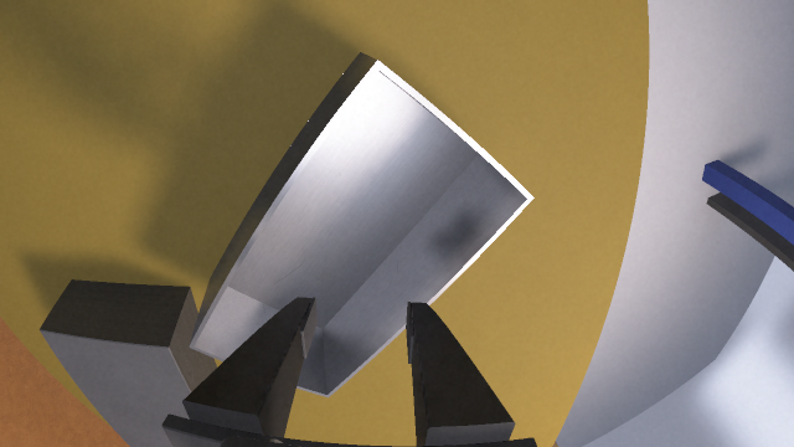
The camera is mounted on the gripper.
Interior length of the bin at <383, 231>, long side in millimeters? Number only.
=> 194
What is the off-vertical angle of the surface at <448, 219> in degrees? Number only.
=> 0
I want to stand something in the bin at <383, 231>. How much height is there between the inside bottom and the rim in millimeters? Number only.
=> 69
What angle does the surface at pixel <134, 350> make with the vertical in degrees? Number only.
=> 88
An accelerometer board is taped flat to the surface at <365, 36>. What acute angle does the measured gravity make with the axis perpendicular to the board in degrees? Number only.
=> 0
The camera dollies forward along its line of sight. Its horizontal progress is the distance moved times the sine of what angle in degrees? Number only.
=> 33
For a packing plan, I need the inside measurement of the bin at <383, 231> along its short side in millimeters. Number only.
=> 103
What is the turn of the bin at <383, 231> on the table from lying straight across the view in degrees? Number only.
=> 50
